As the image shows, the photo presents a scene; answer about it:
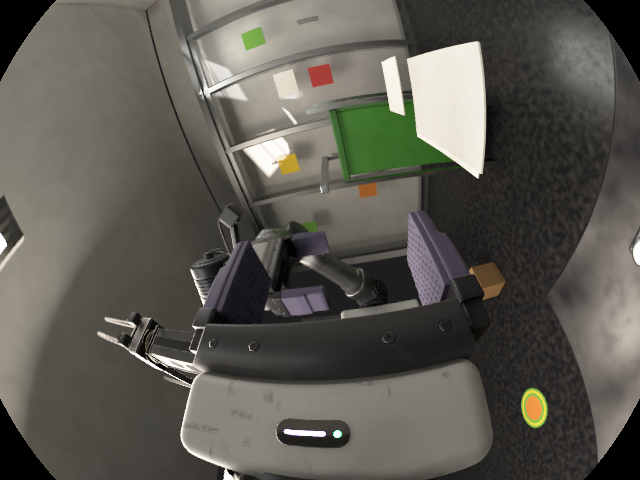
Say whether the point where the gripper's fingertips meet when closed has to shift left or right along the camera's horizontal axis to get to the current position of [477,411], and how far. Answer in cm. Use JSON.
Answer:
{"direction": "right", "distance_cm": 3.2}

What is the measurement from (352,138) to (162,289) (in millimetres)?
2660

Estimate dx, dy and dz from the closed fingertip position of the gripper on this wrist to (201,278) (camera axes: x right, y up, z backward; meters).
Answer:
(-0.183, -0.051, -0.152)

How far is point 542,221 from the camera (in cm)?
82.4

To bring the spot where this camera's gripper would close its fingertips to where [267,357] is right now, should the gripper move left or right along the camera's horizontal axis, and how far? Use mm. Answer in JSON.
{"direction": "left", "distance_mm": 24}

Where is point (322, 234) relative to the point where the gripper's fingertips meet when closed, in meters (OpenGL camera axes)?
(-0.003, 0.015, -0.186)

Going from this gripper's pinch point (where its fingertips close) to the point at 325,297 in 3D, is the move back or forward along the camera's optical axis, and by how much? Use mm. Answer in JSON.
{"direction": "forward", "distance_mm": 111}

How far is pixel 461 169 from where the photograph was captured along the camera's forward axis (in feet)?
4.204

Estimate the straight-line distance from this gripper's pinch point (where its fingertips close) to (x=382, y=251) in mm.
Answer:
3671

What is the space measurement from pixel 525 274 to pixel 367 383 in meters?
1.792

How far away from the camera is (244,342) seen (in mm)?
65

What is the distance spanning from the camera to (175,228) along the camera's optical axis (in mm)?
2540

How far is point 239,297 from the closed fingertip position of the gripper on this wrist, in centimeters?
6.1

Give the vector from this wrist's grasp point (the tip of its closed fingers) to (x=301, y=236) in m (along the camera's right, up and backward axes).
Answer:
(-0.035, 0.012, -0.193)

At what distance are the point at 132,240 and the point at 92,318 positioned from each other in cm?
100.6

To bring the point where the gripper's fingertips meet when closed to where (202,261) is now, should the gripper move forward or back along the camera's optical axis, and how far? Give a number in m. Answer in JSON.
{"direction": "forward", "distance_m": 0.169}

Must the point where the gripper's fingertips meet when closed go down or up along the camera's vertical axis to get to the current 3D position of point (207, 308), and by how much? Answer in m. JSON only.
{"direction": "down", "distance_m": 0.026}

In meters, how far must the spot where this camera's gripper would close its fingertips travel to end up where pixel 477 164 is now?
0.382

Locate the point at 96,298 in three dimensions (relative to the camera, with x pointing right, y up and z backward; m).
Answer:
(-2.134, -0.558, -1.196)

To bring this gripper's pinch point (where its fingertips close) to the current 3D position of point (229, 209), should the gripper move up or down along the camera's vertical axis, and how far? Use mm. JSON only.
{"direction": "up", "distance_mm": 44}
